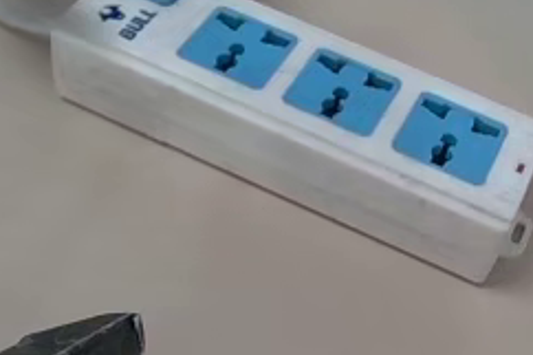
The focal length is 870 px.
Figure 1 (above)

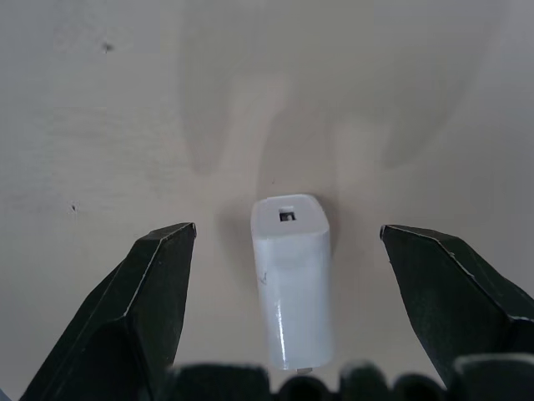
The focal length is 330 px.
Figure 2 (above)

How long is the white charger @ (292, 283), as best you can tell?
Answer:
approx. 5.5 centimeters
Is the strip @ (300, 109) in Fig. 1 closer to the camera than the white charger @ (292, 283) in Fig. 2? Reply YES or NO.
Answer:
NO
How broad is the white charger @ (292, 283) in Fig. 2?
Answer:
approx. 2.2 centimeters
